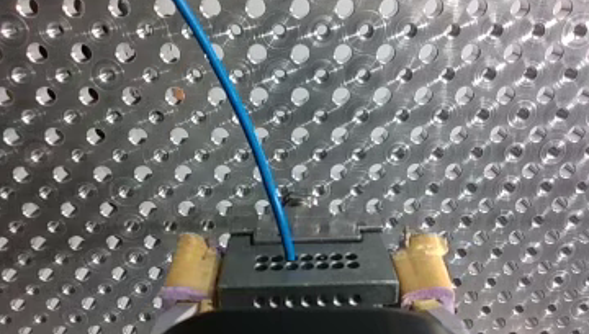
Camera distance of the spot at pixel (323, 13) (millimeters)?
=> 222 mm
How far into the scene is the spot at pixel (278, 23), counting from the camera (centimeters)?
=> 22.4 cm
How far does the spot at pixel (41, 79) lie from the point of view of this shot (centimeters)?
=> 23.1 cm
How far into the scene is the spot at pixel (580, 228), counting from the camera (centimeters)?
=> 26.7 cm
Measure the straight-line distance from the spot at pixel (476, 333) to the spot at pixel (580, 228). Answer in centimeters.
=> 8.5 cm
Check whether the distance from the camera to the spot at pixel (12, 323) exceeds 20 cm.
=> Yes
